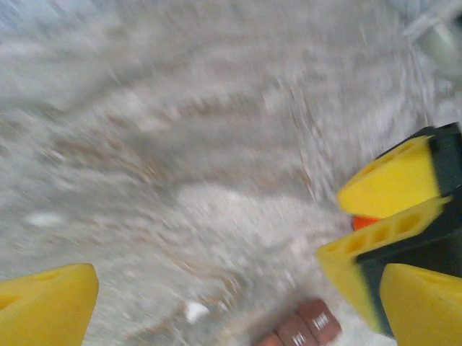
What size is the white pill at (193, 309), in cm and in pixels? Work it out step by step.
Actual size ≈ 2.0 cm
Edge pixels: (185, 315), (203, 304)
Size in the image = √((203 - 185)² + (315 - 304)²) = 21 px
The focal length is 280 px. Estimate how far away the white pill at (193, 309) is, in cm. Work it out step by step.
Depth = focal length · actual size / size in the image = 280 · 2.0 / 21 = 26.7 cm
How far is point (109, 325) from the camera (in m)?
0.262
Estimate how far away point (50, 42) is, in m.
0.383
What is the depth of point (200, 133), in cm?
36.3
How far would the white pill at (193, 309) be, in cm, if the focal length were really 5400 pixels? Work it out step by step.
Depth = focal length · actual size / size in the image = 5400 · 2.0 / 21 = 514.3 cm
